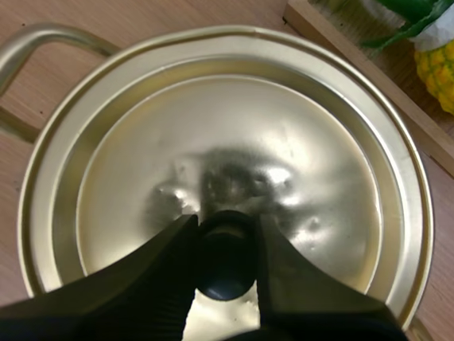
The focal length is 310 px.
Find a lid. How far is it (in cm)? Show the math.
Location: (246, 119)
Opposite edges: (34, 151), (427, 186)
Apparent span = √((427 − 34)² + (186 − 151)²) = 395 px
Real span ≈ 15.8 cm
Distance = focal length × real span / apparent span = 310 × 15.8 / 395 = 12.4 cm
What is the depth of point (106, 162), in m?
0.132
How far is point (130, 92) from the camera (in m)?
0.124
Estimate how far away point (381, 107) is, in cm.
12.5
